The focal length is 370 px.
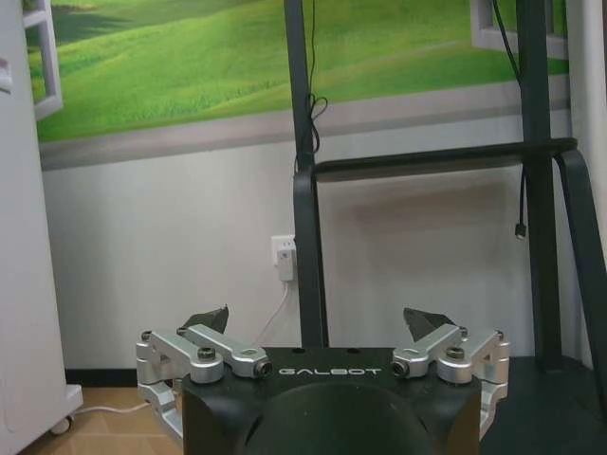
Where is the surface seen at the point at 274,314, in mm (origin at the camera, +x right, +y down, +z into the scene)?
(-70, 237, 1050)

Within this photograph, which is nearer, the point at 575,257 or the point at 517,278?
the point at 575,257

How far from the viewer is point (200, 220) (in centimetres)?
106.5

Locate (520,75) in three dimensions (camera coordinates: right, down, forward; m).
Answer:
(0.500, -0.352, 0.832)

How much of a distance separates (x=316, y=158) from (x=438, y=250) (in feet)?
1.325

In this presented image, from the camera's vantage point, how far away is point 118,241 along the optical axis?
1.111 m

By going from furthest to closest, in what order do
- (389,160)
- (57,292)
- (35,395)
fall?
(57,292) → (35,395) → (389,160)

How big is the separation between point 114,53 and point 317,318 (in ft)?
3.150

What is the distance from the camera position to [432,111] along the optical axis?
945 mm

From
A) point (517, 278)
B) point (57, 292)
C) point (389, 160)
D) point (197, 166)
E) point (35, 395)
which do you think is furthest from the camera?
point (57, 292)

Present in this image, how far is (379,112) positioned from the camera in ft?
3.169

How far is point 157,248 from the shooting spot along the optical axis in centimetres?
109.3

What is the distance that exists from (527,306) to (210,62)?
3.512 ft

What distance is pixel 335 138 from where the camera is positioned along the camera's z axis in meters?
0.990

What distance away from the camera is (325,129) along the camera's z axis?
0.991 meters

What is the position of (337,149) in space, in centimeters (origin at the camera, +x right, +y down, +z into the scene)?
(10.1, -21.7, 99.2)

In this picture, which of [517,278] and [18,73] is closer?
[18,73]

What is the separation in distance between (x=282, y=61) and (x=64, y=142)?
703 mm

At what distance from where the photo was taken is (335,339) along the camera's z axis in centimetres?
102.4

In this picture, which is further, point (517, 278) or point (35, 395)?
point (517, 278)

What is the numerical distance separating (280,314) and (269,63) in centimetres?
69.4

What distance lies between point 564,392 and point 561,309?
0.198 m

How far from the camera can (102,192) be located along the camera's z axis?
110.7cm
